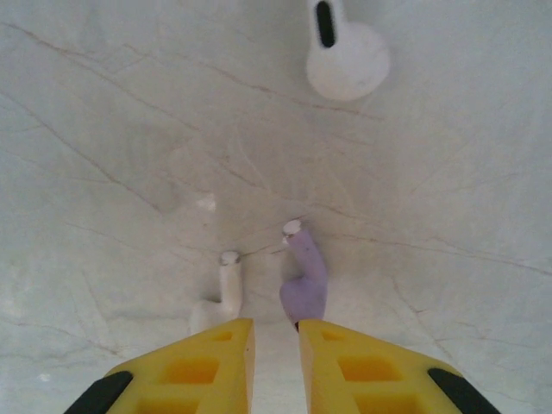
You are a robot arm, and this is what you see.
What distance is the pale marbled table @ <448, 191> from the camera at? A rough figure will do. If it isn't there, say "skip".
9 centimetres
